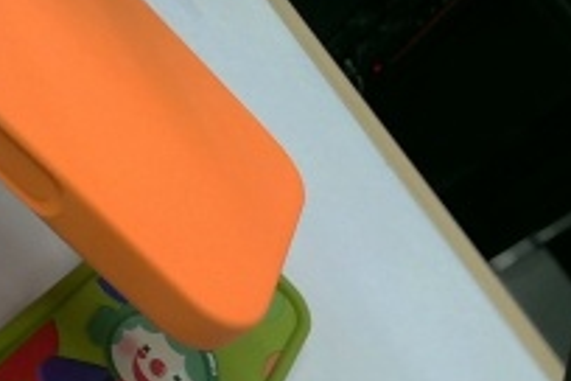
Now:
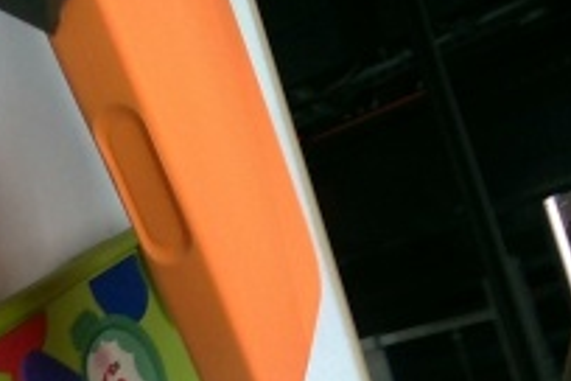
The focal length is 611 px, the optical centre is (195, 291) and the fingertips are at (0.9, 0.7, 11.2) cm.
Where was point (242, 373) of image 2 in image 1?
[170, 293]
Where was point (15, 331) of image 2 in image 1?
[25, 345]
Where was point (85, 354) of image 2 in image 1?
[107, 346]
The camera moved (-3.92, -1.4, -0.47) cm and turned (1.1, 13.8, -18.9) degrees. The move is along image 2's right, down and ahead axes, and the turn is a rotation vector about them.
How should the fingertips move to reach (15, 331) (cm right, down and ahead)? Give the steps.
In image 1: (25, 345)
Lens distortion: small
With the camera's turn undone = (25, 345) rotated by (-1.1, -13.8, 18.9) degrees = (-158, 273)
Parallax in x = -158 - 15 = -173 px
Pixels from centre = -158 - 195 = -353 px
Depth = (focal length * move right - pixels from centre * move ahead) / parallax = (611 * (-3.92) - (-353) * (-0.47)) / (-173) = (-2395.12 - 165.91) / (-173) = -2561.03 / (-173) = 14.8 cm
Right of the camera = (x - centre x) * depth / focal length = (15 - 195) * 14.8 / 611 = -4.4 cm
Down from the camera = (y - centre y) * depth / focal length = (331 - 291) * 14.8 / 611 = 1.0 cm
Offset = (right, down, depth) - fingertips = (-4.4, 1.0, 14.8) - (0.9, 0.7, 11.2) = (-5.3, 0.3, 3.6) cm
Between the fingers? no
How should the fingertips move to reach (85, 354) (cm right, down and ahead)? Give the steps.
In image 1: (107, 346)
Lens distortion: small
With the camera's turn undone = (107, 346) rotated by (-1.1, -13.8, 18.9) degrees = (-66, 303)
Parallax in x = -66 - 85 = -151 px
Pixels from centre = -66 - 195 = -261 px
Depth = (focal length * move right - pixels from centre * move ahead) / parallax = (611 * (-3.92) - (-261) * (-0.47)) / (-151) = (-2395.12 - 122.67) / (-151) = -2517.79 / (-151) = 16.7 cm
Right of the camera = (x - centre x) * depth / focal length = (85 - 195) * 16.7 / 611 = -3.0 cm
Down from the camera = (y - centre y) * depth / focal length = (354 - 291) * 16.7 / 611 = 1.7 cm
Offset = (right, down, depth) - fingertips = (-3.0, 1.7, 16.7) - (0.9, 0.7, 11.2) = (-3.9, 1.0, 5.5) cm
Between the fingers? no
